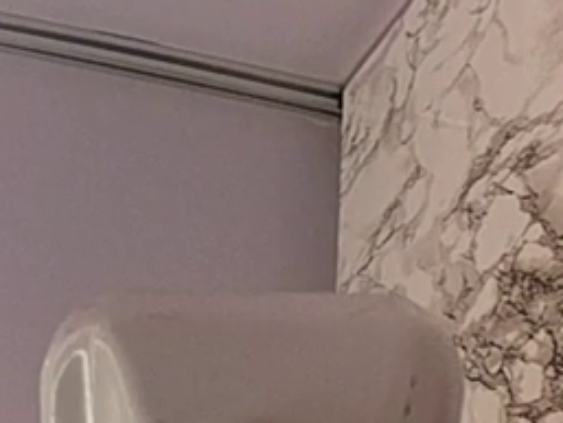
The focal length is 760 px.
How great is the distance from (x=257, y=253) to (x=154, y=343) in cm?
67.6

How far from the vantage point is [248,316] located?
85mm

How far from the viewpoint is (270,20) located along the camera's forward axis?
0.725m

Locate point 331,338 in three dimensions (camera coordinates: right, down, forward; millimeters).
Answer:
(6, 14, 84)

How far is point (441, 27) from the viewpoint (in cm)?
55.8

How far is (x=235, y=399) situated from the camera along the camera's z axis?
0.080 metres

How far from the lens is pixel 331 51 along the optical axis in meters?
0.766

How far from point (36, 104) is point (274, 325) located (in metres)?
0.715

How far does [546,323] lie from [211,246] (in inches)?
16.71

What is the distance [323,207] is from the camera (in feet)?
2.626

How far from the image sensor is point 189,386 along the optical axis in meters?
0.080

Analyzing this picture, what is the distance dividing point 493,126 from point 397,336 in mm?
401

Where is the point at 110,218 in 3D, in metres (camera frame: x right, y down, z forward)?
(-0.166, 0.007, 0.724)

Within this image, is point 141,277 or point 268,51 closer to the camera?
point 141,277

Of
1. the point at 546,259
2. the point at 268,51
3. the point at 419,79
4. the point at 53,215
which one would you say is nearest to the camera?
the point at 546,259

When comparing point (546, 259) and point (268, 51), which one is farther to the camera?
point (268, 51)

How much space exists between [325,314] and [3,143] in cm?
69.4

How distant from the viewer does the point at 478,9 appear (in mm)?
502

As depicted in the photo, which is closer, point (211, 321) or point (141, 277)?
point (211, 321)

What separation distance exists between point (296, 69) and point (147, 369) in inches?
29.09

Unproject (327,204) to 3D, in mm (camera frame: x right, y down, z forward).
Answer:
(49, -7, 802)

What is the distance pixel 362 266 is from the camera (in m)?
0.633

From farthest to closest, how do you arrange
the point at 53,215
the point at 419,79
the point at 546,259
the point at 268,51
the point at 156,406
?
the point at 268,51
the point at 53,215
the point at 419,79
the point at 546,259
the point at 156,406
